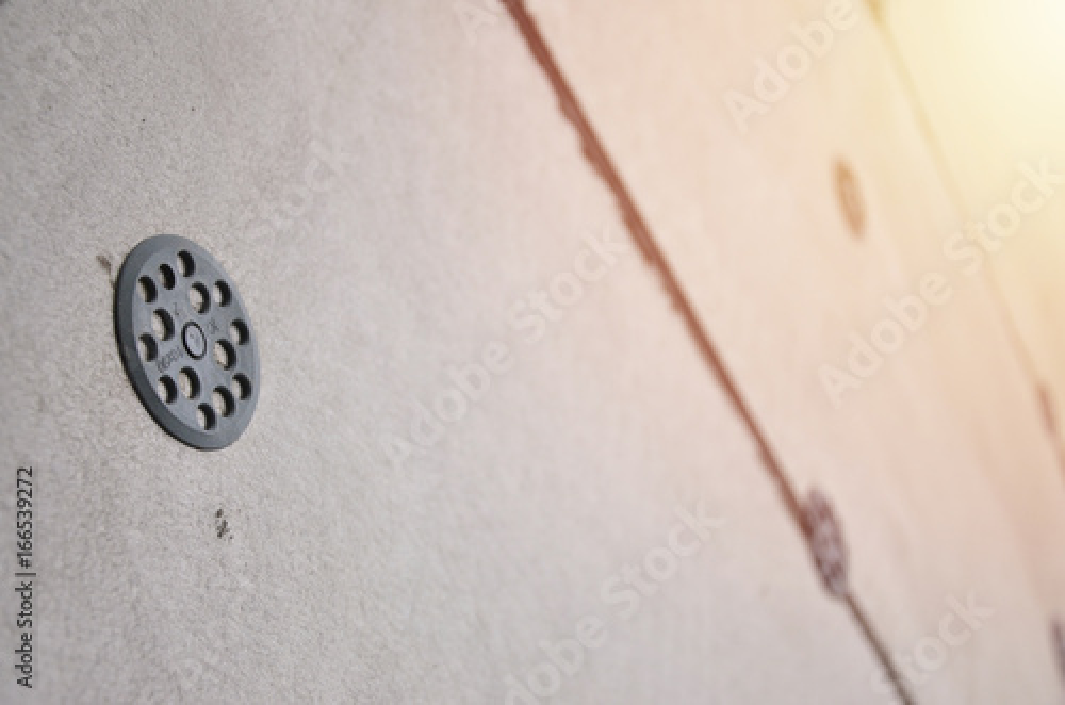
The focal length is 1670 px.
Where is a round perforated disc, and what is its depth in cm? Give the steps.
Pixel: (186, 341)
Opposite edges: (154, 237), (222, 446)
Size in pixels = sqrt((222 - 154)^2 + (446 - 237)^2) = 220 px
Real size: about 6.0 cm
Depth = focal length * real size / size in pixels = 1670 * 6.0 / 220 = 45.5 cm
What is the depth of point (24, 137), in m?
0.424
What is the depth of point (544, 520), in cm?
61.1
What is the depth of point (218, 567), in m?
0.457
